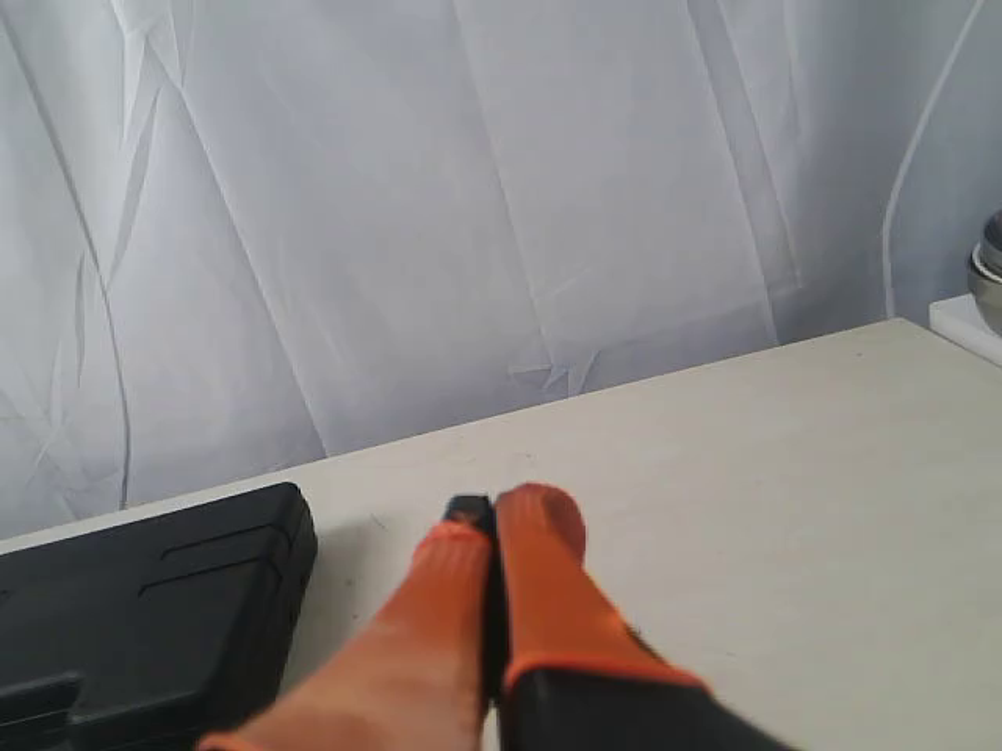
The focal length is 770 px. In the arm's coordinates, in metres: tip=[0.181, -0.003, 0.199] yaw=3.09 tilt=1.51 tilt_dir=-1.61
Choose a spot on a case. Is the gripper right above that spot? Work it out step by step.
Case: at (141, 610)
Going straight down, the gripper lands: below the picture
Offset right in the picture ~ -0.256 m
Offset up in the picture ~ 0.253 m
Picture right, in the arm's axes = (cos(yaw), sin(yaw)) = (cos(3.09), sin(3.09)) = (-0.999, 0.052)
Picture up, in the arm's axes = (-sin(yaw), cos(yaw)) = (-0.052, -0.999)
Move = offset right * picture right + offset up * picture up = -0.256 * (-0.999, 0.052) + 0.253 * (-0.052, -0.999) = (0.243, -0.266) m
Goal = tip + move = (0.181, -0.003) + (0.243, -0.266) = (0.424, -0.269) m
Distance to move = sqrt(0.243**2 + (-0.266)**2) = 0.360 m
Lined up (within 0.02 m)? 0.360 >= 0.02, so no
